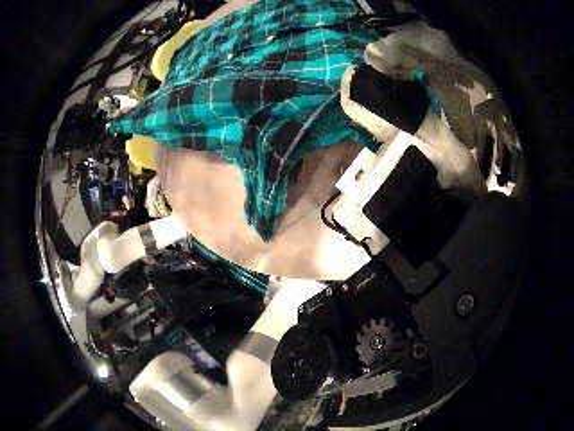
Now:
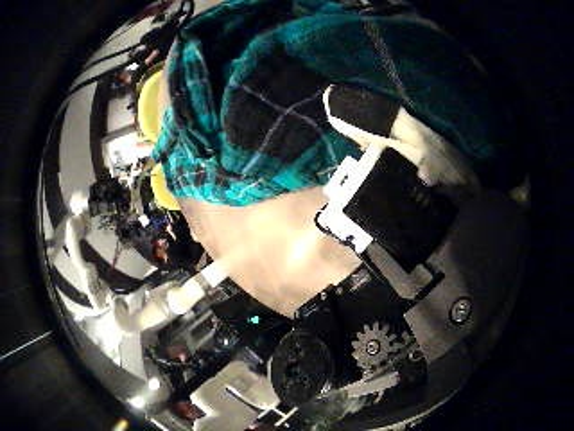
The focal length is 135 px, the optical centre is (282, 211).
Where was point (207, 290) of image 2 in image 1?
[149, 248]
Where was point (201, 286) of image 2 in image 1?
[144, 242]
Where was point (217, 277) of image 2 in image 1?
[171, 236]
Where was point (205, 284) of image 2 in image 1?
[149, 240]
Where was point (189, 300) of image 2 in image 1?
[125, 258]
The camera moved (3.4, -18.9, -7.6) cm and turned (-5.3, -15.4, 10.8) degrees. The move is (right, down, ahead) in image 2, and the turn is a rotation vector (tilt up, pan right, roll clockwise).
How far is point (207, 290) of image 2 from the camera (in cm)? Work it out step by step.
Match in image 1: (149, 248)
Lens distortion: too large to triangulate
Depth by eye ≈ 48.4 cm
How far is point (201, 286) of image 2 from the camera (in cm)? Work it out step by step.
Match in image 1: (144, 242)
Lens distortion: too large to triangulate
Depth by eye ≈ 47.2 cm
